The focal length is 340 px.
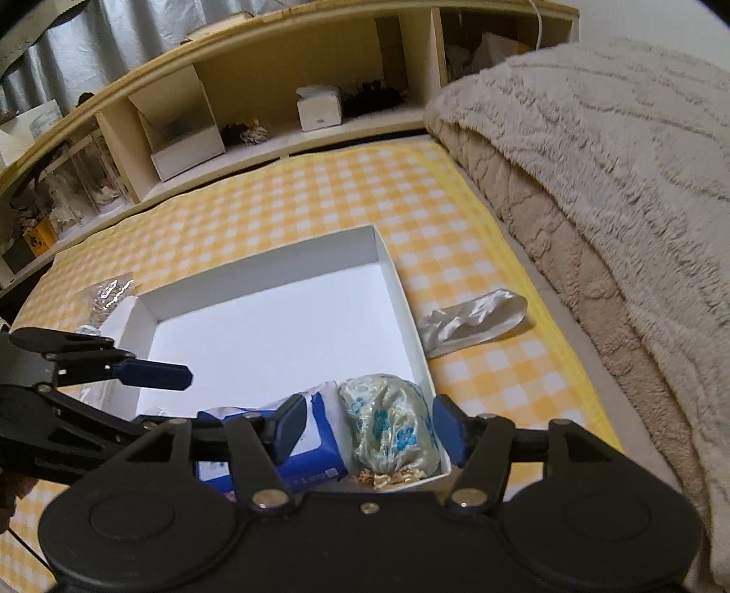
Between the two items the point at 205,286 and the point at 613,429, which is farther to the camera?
the point at 205,286

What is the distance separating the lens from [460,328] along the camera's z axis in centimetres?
30.5

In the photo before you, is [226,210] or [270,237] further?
[226,210]

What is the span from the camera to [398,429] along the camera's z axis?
209 mm

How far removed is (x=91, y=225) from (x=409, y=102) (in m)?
0.87

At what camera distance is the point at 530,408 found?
0.831 feet

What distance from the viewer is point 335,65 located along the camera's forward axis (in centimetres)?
68.1

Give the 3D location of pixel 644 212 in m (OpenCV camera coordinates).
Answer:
(0.226, -0.087, 0.205)

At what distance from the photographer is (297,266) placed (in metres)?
0.38

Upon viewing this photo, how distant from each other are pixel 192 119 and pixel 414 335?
0.81 m

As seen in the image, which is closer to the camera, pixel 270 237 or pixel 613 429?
pixel 613 429

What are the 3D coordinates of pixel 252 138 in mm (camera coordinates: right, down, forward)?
(-273, -403, 658)

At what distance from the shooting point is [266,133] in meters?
0.66

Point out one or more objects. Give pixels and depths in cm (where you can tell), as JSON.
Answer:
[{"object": "pale floral pouch", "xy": [388, 420], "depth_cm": 21.5}, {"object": "thick beige blanket", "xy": [616, 183], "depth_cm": 23.0}, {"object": "shallow white box", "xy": [398, 294], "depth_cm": 30.1}, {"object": "blue-and-white wipes pack", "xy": [315, 438], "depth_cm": 19.8}, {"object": "small white box", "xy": [320, 107], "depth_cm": 61.5}, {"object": "crinkled clear bag", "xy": [107, 292]}]

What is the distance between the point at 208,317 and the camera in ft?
1.24

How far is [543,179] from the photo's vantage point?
1.007 feet

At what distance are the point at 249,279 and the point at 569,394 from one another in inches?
13.97

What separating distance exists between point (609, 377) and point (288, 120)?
2.782 feet
